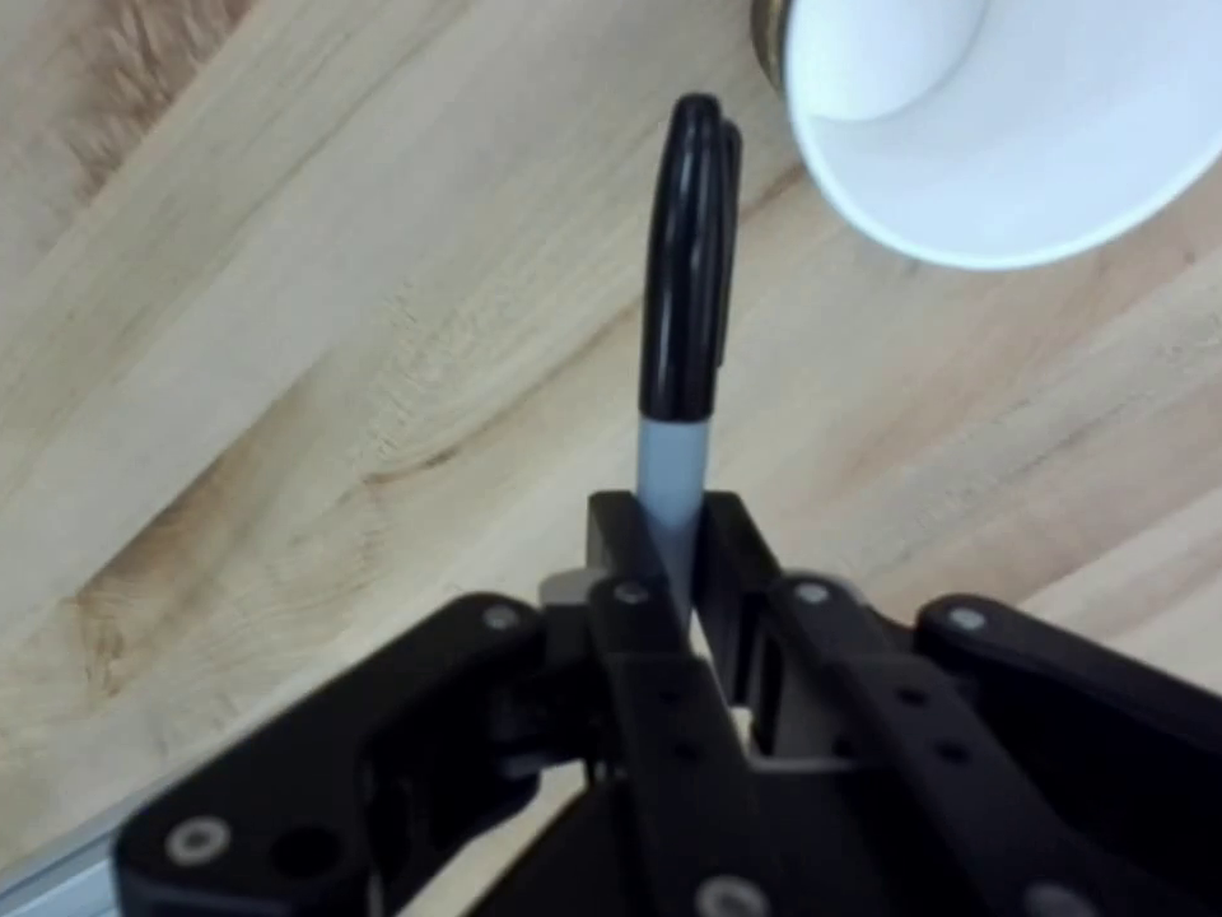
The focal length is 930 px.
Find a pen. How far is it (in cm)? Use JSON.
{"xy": [695, 195], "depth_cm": 14.7}
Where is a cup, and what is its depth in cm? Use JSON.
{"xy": [1007, 122], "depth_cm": 22.9}
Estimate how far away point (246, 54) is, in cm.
27.4
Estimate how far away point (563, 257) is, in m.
0.300
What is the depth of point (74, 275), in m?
0.307
